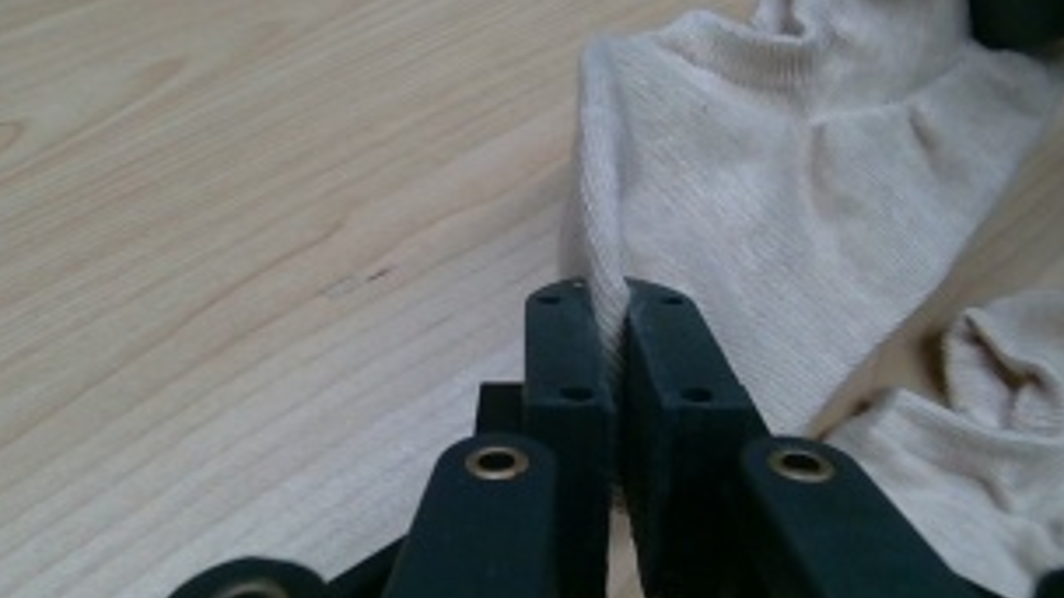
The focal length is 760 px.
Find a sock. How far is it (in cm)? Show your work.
Position in the image: (810, 134)
Edge pixels: (675, 25), (943, 272)
Apparent size = sqrt((943 - 675)^2 + (272 - 25)^2) = 364 px
Real size: about 7.6 cm
Distance = focal length * real size / apparent size = 760 * 7.6 / 364 = 15.9 cm
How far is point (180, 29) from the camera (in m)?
0.255
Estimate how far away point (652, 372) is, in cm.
8.3
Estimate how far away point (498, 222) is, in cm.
20.7
